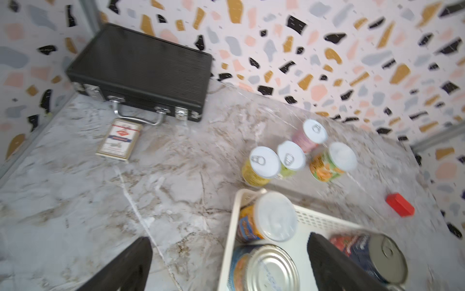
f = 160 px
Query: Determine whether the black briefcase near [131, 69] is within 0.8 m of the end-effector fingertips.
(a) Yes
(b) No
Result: (a) Yes
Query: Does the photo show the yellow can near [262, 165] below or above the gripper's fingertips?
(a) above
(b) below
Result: (a) above
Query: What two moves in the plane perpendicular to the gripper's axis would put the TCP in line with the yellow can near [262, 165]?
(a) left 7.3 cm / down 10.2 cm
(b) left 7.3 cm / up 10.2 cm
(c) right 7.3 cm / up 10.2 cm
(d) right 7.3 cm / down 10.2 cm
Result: (d) right 7.3 cm / down 10.2 cm
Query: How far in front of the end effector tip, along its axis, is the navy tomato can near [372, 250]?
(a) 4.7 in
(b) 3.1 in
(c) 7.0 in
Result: (a) 4.7 in
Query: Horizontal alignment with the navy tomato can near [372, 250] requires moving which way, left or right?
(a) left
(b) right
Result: (b) right
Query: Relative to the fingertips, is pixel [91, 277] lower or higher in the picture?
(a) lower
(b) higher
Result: (a) lower
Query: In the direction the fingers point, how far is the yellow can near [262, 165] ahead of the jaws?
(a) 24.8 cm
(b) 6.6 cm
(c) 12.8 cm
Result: (a) 24.8 cm
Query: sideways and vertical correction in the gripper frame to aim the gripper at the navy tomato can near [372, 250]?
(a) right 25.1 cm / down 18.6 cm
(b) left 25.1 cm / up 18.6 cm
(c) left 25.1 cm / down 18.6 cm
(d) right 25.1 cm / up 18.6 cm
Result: (a) right 25.1 cm / down 18.6 cm
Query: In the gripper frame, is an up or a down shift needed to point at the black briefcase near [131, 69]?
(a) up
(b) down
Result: (a) up
